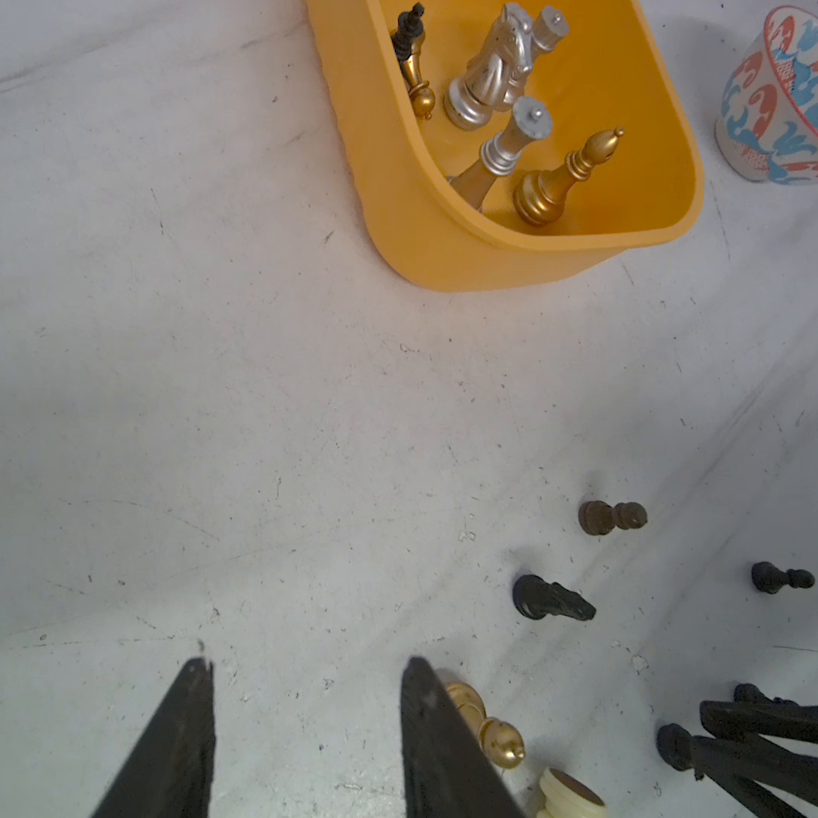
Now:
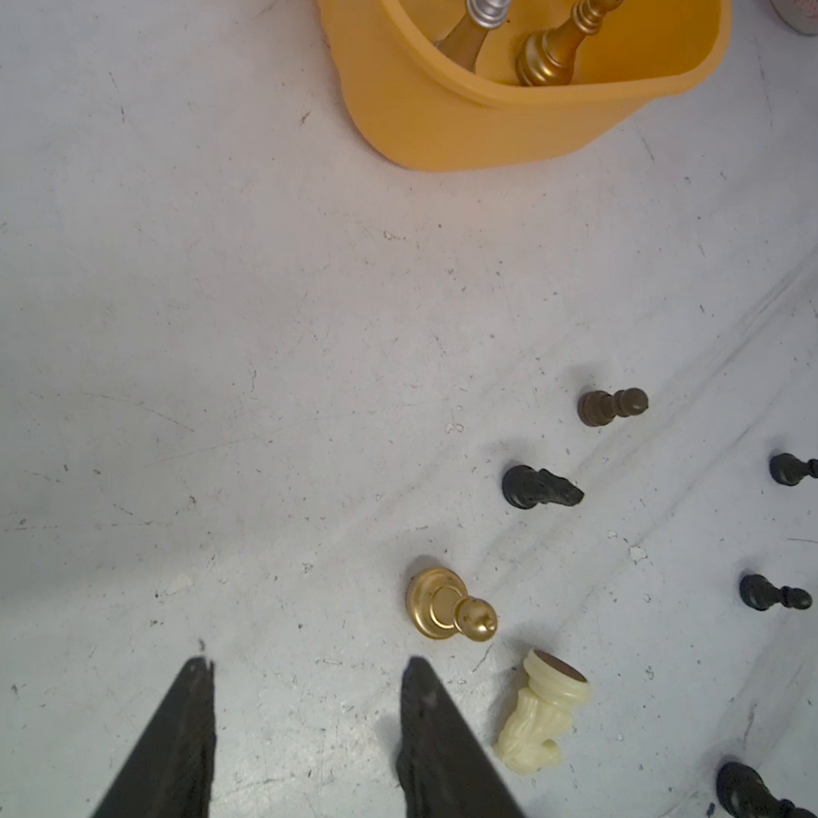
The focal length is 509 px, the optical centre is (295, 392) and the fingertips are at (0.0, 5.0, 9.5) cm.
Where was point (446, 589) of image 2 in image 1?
[467, 707]
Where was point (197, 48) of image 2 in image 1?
[232, 170]
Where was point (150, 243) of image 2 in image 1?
[183, 350]
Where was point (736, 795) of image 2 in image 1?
out of view
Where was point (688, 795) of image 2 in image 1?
out of view
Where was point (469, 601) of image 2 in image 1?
[494, 725]
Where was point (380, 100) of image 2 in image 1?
[399, 227]
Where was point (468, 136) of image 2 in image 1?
[476, 263]
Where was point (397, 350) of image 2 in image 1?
[413, 458]
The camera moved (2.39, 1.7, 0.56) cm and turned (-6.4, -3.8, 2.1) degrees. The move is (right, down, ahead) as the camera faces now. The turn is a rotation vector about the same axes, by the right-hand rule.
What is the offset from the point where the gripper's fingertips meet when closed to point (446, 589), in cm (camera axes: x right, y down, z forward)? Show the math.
Same point in image 1: (467, 707)
Lens distortion: small
Without the rotation = (467, 707) rotated by (6.4, 3.8, -2.1) degrees = (504, 633)
Parallax in x = 504 - 446 = 58 px
Pixels from centre = 504 - 295 = 209 px
Depth = (focal length * move right - pixels from centre * move ahead) / parallax = (509 * 2.39 - 209 * 0.56) / 58 = (1216.51 - 117.04) / 58 = 1099.47 / 58 = 19.0 cm
Right of the camera: about 5.6 cm
Down from the camera: about 6.9 cm
Offset = (right, down, depth) - fingertips = (5.6, 6.9, 19.0) - (0.0, 5.0, 9.5) = (5.6, 1.9, 9.5) cm
Between the fingers? no
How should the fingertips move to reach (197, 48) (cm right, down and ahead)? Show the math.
Same point in image 1: (232, 170)
Lens distortion: small
Without the rotation = (232, 170) rotated by (6.4, 3.8, -2.1) degrees = (254, 102)
Parallax in x = 254 - 197 = 57 px
Pixels from centre = 254 - 295 = -41 px
Depth = (focal length * move right - pixels from centre * move ahead) / parallax = (509 * 2.39 - (-41) * 0.56) / 57 = (1216.51 - (-22.96)) / 57 = 1239.47 / 57 = 21.7 cm
Right of the camera: about -4.2 cm
Down from the camera: about -13.8 cm
Offset = (right, down, depth) - fingertips = (-4.2, -13.8, 21.7) - (0.0, 5.0, 9.5) = (-4.2, -18.8, 12.2) cm
Between the fingers? no
